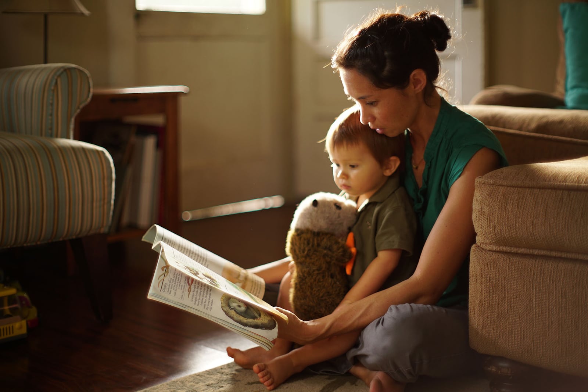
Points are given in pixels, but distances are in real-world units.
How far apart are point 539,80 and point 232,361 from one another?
2019 millimetres

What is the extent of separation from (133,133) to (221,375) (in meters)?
1.16

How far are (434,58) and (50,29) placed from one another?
170cm

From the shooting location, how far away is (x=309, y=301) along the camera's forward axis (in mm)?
1234

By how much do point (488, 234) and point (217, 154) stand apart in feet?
6.81

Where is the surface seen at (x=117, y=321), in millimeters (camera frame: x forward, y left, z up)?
(1599, 464, -329)

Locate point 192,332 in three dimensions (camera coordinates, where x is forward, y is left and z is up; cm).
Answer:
(154, 26, -34)

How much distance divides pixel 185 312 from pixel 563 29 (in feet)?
4.82

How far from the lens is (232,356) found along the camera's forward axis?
1309 mm

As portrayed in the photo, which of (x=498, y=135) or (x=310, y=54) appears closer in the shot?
(x=498, y=135)

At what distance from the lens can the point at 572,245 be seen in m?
0.95

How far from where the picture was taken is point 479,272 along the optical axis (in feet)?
3.43

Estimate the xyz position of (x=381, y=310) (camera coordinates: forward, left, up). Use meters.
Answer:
(1.15, -0.16, -0.22)

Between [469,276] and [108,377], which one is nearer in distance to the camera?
[469,276]

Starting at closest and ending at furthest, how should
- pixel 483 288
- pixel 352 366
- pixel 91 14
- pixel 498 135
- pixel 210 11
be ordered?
1. pixel 483 288
2. pixel 352 366
3. pixel 498 135
4. pixel 91 14
5. pixel 210 11

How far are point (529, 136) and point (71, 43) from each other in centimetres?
175

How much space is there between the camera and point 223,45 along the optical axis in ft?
9.60

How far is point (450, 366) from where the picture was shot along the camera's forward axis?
1129 millimetres

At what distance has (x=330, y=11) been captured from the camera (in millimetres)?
2986

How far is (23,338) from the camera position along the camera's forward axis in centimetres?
143

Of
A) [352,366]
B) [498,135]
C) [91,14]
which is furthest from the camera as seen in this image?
[91,14]

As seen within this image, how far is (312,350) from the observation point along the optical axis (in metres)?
1.22

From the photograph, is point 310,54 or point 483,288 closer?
point 483,288
